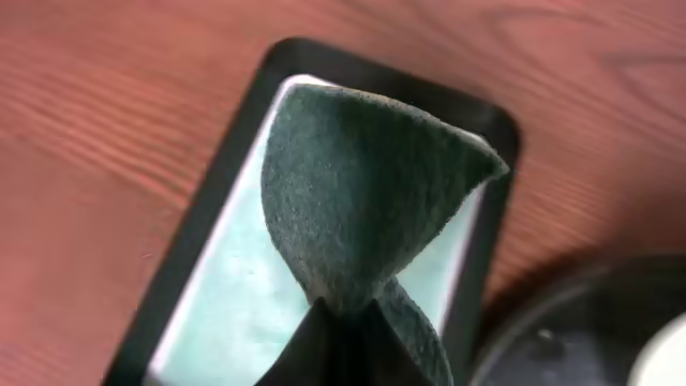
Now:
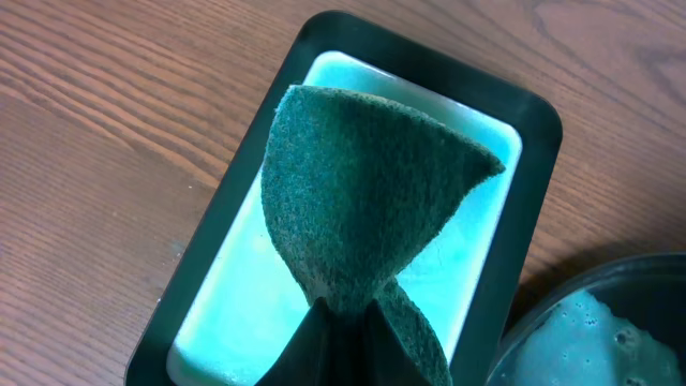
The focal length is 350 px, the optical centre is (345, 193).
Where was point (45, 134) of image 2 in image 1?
[29, 169]
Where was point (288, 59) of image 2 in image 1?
[254, 85]
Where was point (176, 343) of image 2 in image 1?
[150, 367]
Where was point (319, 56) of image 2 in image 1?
[286, 79]
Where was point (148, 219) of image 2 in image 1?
[126, 245]
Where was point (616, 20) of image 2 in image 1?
[578, 29]
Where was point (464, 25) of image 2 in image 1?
[428, 42]
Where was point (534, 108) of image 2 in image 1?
[495, 117]
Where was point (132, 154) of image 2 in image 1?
[111, 184]
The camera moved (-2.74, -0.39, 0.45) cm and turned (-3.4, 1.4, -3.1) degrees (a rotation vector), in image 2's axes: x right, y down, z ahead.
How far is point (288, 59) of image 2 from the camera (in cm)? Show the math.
Match in image 1: (254, 85)
Lens distortion: small
With the camera's turn undone = (254, 85) rotated by (3.4, -1.4, 3.1) degrees = (250, 56)
Shift in x = 250 − 288 = -38 px
Pixels from centre = 250 − 345 = -95 px
Depth = (focal length × move right − pixels from centre × move ahead) ÷ shift = (350 × (-2.74) − (-95) × 0.45) ÷ (-38) = (-959 − (-42.75)) ÷ (-38) = -916.25 ÷ (-38) = 24.1 cm
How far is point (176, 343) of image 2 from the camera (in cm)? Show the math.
Match in image 1: (150, 367)
Lens distortion: small
With the camera's turn undone = (150, 367) rotated by (3.4, -1.4, 3.1) degrees = (135, 333)
Shift in x = 135 − 176 = -41 px
Pixels from centre = 135 − 345 = -210 px
Depth = (focal length × move right − pixels from centre × move ahead) ÷ shift = (350 × (-2.74) − (-210) × 0.45) ÷ (-41) = (-959 − (-94.5)) ÷ (-41) = -864.5 ÷ (-41) = 21.1 cm
